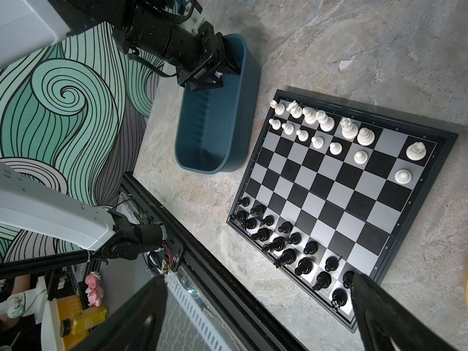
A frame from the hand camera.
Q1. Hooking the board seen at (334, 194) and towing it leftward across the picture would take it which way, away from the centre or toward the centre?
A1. toward the centre

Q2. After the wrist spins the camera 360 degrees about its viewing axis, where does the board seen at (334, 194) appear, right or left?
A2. right

